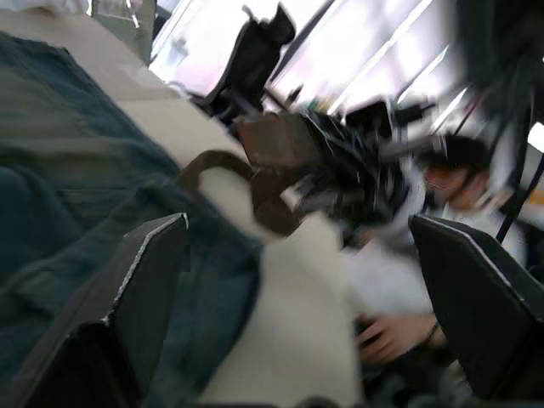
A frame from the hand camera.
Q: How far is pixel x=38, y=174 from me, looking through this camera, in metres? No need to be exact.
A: 0.22
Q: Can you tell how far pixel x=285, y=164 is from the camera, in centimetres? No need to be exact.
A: 19
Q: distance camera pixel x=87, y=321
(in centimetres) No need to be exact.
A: 6
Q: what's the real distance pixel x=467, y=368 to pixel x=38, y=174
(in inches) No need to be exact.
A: 10
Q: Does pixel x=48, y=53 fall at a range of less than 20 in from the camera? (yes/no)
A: yes
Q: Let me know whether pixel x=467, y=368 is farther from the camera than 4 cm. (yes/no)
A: yes
